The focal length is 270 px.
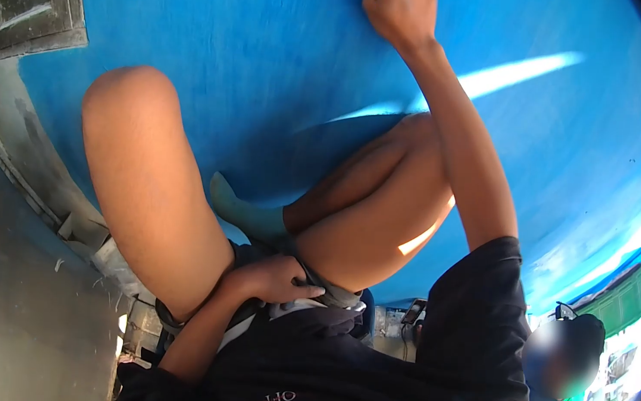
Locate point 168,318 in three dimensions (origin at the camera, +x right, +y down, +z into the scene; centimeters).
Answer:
(-25.0, 20.3, 36.3)

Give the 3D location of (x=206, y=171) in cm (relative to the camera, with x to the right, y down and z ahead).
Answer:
(-24.3, -6.3, 52.8)

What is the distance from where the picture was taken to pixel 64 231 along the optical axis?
77.4cm

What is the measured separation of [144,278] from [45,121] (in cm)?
69.1

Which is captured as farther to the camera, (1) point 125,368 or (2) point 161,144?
(1) point 125,368

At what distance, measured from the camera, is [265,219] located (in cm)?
52.9

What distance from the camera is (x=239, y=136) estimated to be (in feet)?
1.50

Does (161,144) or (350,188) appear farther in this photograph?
(350,188)

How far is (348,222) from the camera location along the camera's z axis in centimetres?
40.3

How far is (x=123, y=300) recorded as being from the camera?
718mm

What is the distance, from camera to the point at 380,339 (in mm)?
997

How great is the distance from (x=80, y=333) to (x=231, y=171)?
2.315 ft

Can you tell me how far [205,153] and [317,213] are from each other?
25.8cm

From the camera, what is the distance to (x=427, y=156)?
33.4 cm

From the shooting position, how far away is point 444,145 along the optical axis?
0.29 meters

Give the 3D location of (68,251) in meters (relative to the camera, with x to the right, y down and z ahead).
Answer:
(-0.633, 0.132, 0.436)

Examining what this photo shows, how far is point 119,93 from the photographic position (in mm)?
148

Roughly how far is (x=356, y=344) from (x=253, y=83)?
46.3cm

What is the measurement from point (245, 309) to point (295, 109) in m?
0.33

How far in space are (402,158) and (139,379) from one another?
50.3cm

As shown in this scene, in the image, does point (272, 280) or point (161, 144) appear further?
point (272, 280)
